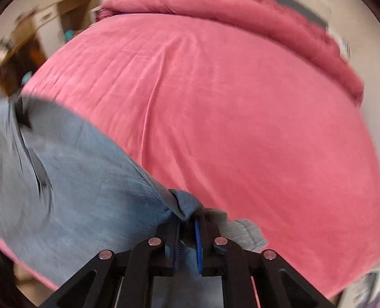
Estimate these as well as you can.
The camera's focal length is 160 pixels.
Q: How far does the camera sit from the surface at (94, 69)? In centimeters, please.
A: 29.0
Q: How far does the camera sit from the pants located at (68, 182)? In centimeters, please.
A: 15.3
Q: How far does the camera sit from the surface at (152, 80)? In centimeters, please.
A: 27.9
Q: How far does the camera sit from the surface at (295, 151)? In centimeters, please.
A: 25.7
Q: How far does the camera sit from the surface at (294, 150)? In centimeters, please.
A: 25.9
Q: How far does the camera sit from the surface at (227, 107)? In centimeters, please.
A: 27.5
